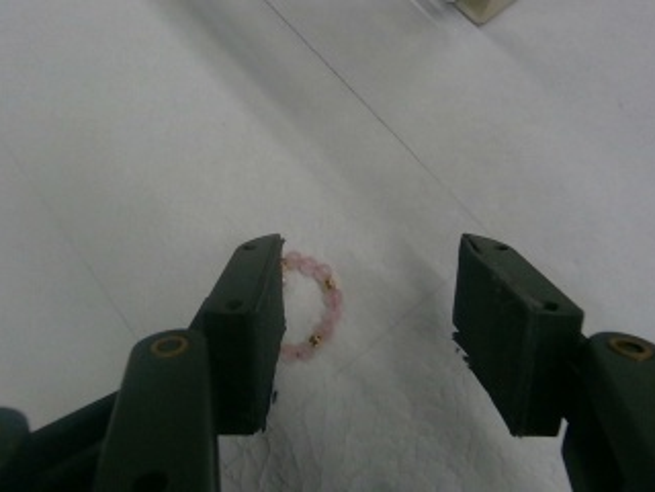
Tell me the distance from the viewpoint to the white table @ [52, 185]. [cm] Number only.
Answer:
13.0
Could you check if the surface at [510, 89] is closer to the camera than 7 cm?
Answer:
no
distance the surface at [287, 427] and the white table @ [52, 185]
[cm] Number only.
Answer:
9.6
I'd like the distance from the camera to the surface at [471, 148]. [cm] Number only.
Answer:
13.1
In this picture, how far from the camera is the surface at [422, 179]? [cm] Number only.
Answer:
12.9
